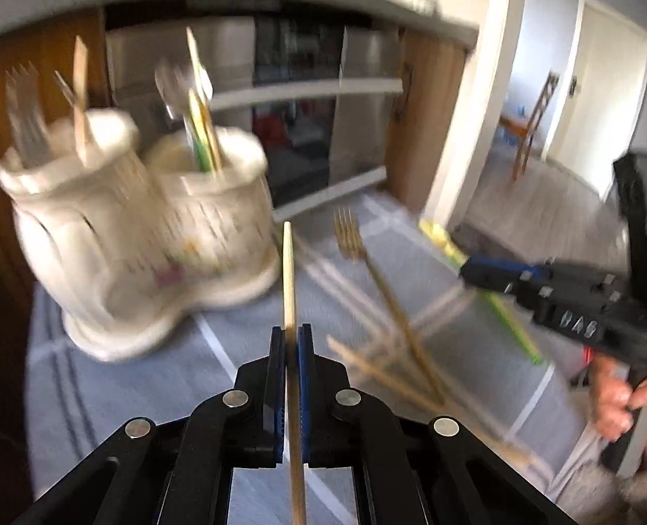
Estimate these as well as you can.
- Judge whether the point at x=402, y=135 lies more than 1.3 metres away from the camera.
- No
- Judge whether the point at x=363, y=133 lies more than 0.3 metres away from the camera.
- Yes
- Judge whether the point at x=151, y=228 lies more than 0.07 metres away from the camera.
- Yes
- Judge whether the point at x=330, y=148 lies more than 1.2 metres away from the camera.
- No
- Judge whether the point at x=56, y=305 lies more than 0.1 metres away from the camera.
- Yes
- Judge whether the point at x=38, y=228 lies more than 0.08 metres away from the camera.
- Yes
